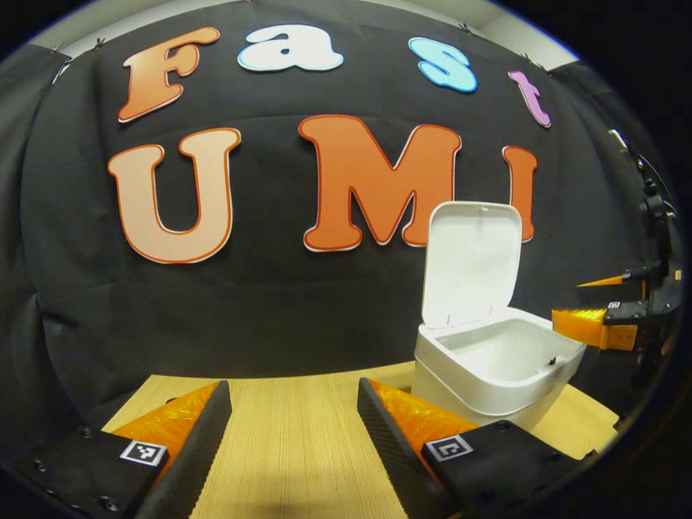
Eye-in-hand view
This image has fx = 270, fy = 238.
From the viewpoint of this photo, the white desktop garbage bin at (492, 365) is 39.3 cm away.
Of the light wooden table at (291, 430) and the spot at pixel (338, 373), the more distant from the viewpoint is the spot at pixel (338, 373).
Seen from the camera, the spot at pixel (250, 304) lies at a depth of 51.5 cm.
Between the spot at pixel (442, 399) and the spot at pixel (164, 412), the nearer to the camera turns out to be the spot at pixel (164, 412).
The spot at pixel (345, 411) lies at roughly 52.0 cm from the camera.
